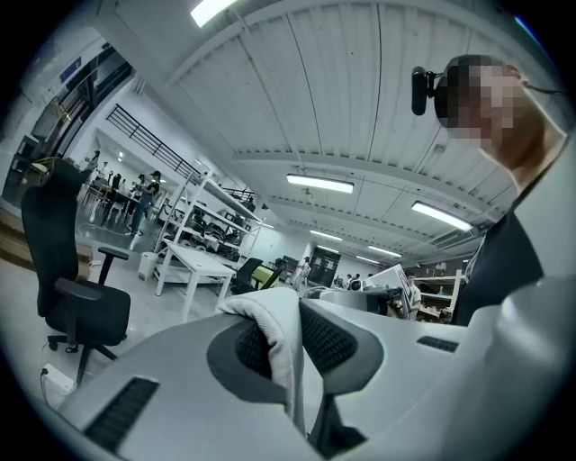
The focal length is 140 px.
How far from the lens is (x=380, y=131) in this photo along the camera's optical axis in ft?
3.488

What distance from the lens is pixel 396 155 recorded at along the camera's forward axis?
1223 millimetres

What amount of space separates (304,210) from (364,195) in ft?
5.322

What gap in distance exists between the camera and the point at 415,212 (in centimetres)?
190.3

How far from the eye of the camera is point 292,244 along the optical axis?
14.462 feet

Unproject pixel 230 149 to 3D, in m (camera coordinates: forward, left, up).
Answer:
(2.346, 1.133, 1.698)

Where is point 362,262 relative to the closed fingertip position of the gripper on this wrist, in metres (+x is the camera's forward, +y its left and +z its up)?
(4.207, -2.532, -0.906)

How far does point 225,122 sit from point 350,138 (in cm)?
186.0

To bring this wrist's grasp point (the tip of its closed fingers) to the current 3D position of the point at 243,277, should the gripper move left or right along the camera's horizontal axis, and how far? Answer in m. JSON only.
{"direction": "left", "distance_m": 0.759}

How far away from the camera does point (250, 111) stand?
1403mm

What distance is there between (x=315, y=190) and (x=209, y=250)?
8.884 feet

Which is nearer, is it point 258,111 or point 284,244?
point 258,111

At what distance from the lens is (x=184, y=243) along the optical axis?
226.5 cm

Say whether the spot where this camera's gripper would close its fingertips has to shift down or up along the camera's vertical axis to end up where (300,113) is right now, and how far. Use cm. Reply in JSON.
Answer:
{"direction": "up", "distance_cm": 143.2}

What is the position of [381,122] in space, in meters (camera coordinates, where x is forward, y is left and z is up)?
(0.969, -0.918, 1.113)

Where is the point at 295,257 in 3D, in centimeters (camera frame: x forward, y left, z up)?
(432.0, -24.2, -75.0)

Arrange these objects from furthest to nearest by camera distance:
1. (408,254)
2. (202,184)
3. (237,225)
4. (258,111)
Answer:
(408,254), (237,225), (202,184), (258,111)

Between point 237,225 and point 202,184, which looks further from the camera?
point 237,225

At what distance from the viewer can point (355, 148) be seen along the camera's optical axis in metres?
1.425

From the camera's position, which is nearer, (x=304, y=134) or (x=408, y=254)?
(x=304, y=134)

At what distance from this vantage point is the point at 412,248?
3.092 m

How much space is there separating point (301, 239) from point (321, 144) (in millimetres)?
3075

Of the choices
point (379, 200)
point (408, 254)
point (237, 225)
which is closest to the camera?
point (379, 200)

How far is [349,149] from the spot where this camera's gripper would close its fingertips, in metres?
1.927

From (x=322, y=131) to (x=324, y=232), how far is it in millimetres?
3193

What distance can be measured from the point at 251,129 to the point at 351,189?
171.1 centimetres

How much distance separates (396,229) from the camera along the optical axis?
2.656 m
